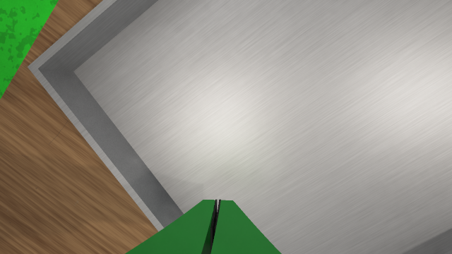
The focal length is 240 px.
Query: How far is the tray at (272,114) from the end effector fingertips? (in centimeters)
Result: 7.0
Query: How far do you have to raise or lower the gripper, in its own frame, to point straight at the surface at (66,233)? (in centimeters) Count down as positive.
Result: +4.0
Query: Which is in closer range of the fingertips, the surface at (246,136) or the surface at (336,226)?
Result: surface at (246,136)
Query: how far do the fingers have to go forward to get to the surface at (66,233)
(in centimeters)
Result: 2.9
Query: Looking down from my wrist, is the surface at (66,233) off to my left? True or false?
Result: True.
